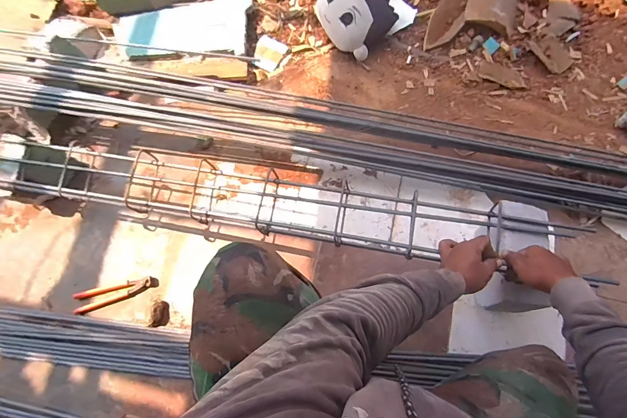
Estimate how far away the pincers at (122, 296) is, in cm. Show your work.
Edge pixels: (78, 307), (158, 286)
True size ~ 23.4 cm
Apparent size = sqrt((158 - 78)**2 + (307 - 286)**2) = 83 px
Focal length ~ 310 px
Depth = focal length * true size / apparent size = 310 * 23.4 / 83 = 87.4 cm
